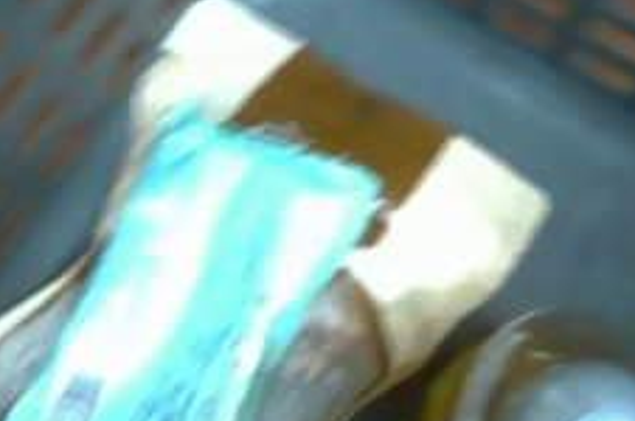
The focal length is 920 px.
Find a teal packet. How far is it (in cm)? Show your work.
Location: (245, 214)
Edge pixels: (94, 276), (277, 362)
Size in pixels = sqrt((277 - 94)^2 + (362 - 276)^2) = 202 px
Physical size ≈ 6.5 cm
Distance = focal length * physical size / size in pixels = 920 * 6.5 / 202 = 29.6 cm
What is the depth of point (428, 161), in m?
0.330
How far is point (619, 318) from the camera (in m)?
0.340
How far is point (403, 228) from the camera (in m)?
0.313
